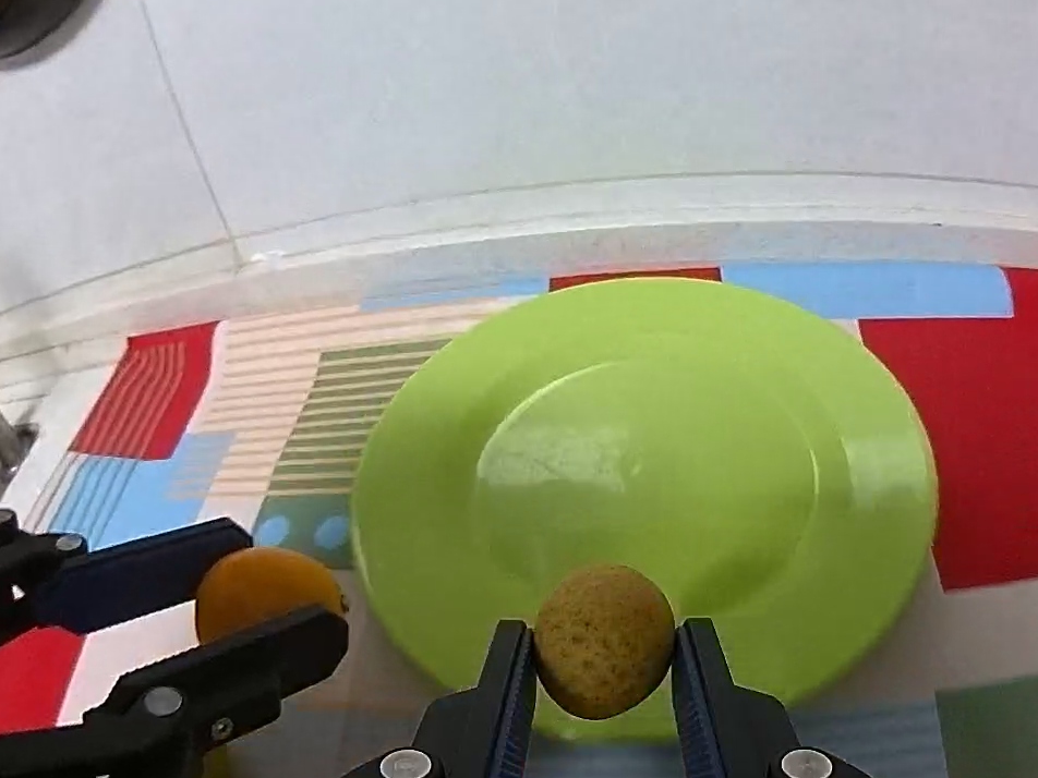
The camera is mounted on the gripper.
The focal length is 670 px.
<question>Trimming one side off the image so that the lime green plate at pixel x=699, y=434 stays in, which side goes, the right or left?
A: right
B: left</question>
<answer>B</answer>
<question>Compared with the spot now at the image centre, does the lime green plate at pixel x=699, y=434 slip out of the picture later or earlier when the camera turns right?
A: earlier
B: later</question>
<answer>B</answer>
